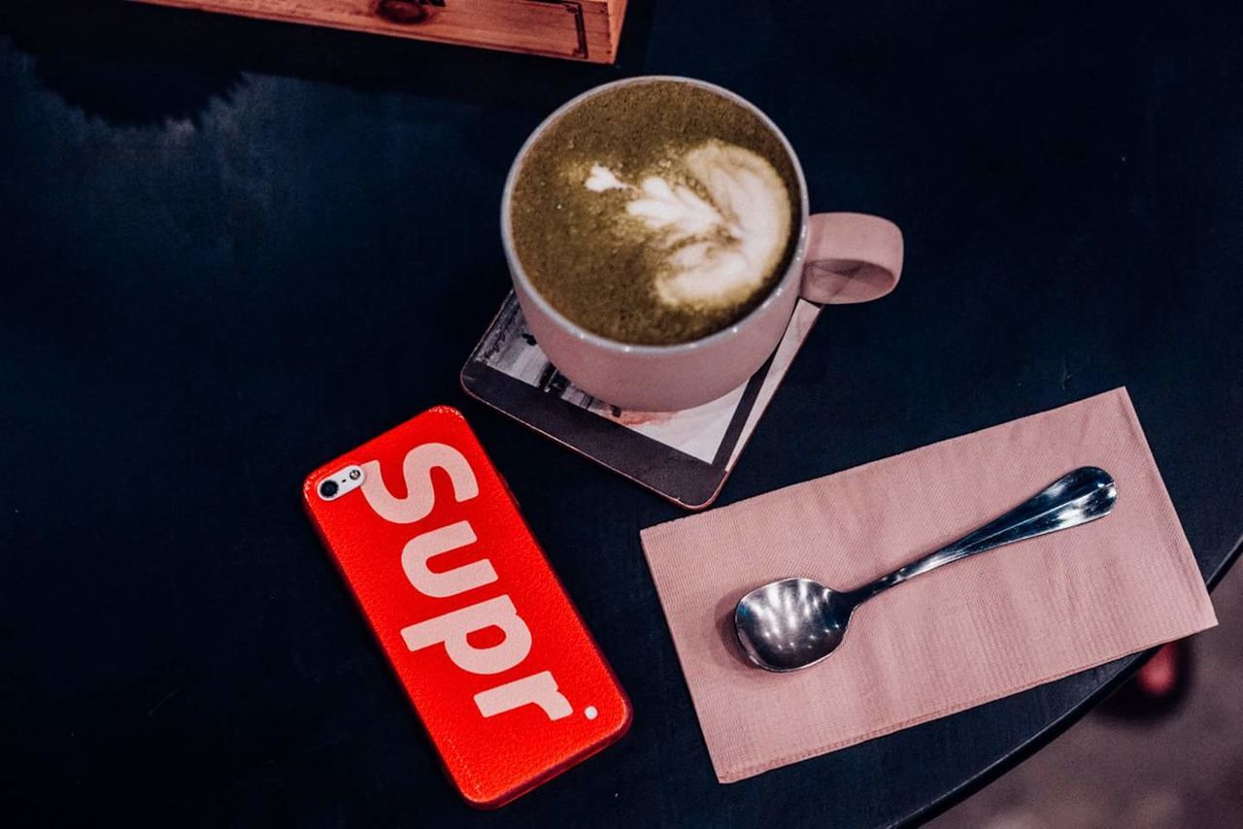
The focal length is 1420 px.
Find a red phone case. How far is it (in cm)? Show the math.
Position in the image: (466, 608)
Endpoints: (373, 440), (559, 772)
Size in the image = √((559 − 373)² + (772 − 440)²) = 381 px
Real size ≈ 13.0 cm
Distance = focal length × real size / size in the image = 1420 × 13.0 / 381 = 48.5 cm
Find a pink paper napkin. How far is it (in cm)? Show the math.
Position in the image: (940, 608)
Endpoints: (682, 652), (1173, 518)
Size in the image = √((1173 − 682)² + (652 − 518)²) = 509 px
Real size ≈ 17.3 cm
Distance = focal length × real size / size in the image = 1420 × 17.3 / 509 = 48.3 cm
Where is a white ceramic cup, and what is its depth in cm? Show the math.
Position in the image: (722, 351)
Endpoints: (538, 341), (900, 248)
Size in the image = √((900 − 538)² + (341 − 248)²) = 374 px
Real size ≈ 11.8 cm
Distance = focal length × real size / size in the image = 1420 × 11.8 / 374 = 44.8 cm
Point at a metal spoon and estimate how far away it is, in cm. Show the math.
Position in the image: (826, 612)
Endpoints: (741, 642), (1110, 484)
Size in the image = √((1110 − 741)² + (642 − 484)²) = 401 px
Real size ≈ 13.5 cm
Distance = focal length × real size / size in the image = 1420 × 13.5 / 401 = 47.8 cm
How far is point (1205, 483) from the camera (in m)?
0.491
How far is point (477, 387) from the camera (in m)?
0.508
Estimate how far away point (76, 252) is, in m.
0.535
